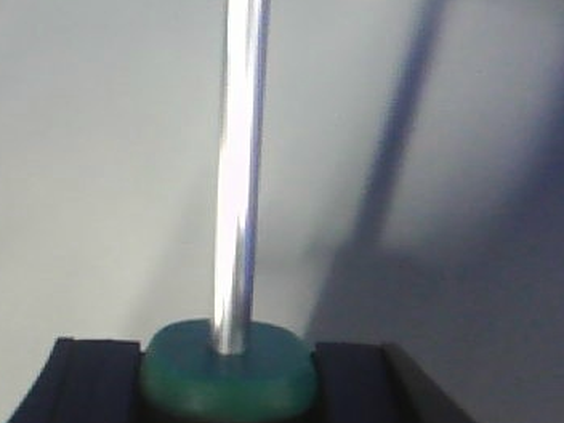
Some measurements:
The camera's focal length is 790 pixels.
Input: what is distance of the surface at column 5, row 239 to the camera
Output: Approximately 19.7 cm.
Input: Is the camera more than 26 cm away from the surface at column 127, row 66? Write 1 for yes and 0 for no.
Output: 0
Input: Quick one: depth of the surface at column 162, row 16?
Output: Its depth is about 21.0 cm.
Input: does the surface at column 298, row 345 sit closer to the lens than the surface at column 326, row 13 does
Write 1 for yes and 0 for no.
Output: 1
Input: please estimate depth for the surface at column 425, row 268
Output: 18.2 cm or so.
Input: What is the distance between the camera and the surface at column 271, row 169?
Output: Its depth is about 19.3 cm.
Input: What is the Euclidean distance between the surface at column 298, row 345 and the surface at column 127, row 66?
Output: Roughly 11.5 cm.
